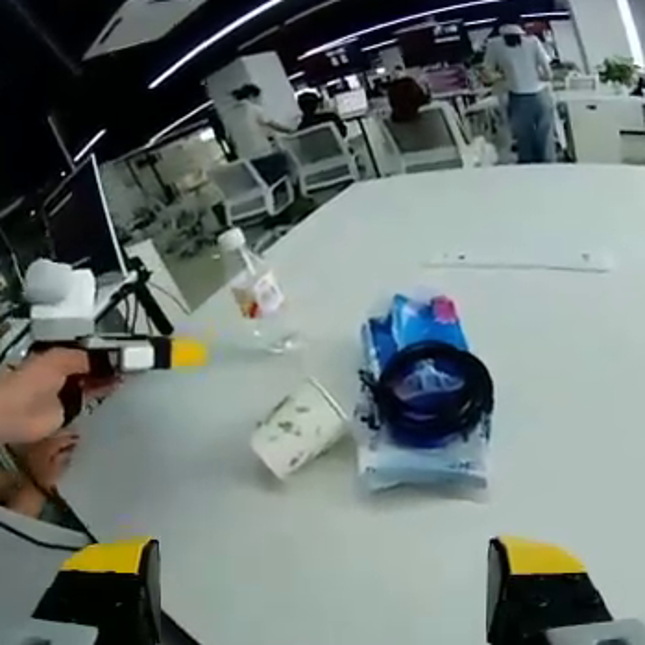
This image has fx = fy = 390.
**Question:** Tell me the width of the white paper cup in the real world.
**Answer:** 5.5 cm

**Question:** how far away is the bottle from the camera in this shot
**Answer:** 46.3 cm

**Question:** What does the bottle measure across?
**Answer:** 5.8 cm

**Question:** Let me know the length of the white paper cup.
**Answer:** 8.0 cm

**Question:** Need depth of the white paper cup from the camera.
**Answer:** 33.1 cm

